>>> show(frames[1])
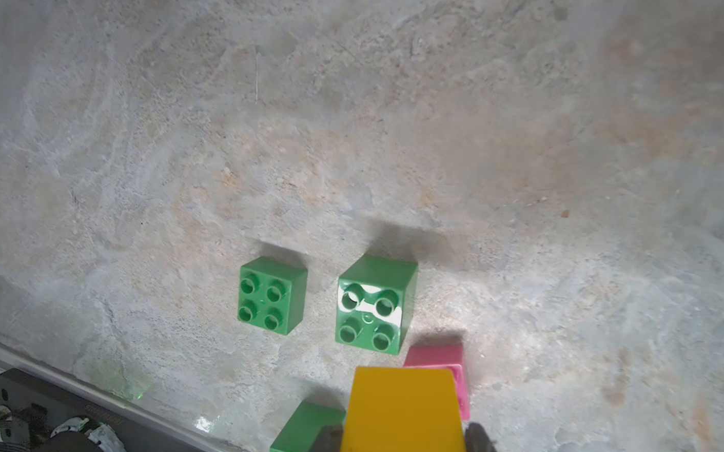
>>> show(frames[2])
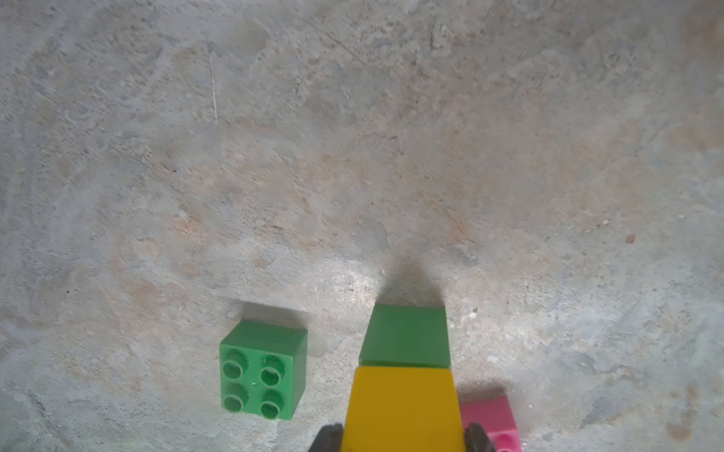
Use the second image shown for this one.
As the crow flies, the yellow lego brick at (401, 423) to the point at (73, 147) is 174 millimeters.
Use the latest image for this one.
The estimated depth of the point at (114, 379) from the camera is 197 millimeters.
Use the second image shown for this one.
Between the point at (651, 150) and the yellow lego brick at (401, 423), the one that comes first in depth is the yellow lego brick at (401, 423).
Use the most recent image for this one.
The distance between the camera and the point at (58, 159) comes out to 169 millimeters.
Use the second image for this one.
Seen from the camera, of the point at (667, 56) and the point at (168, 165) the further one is the point at (168, 165).
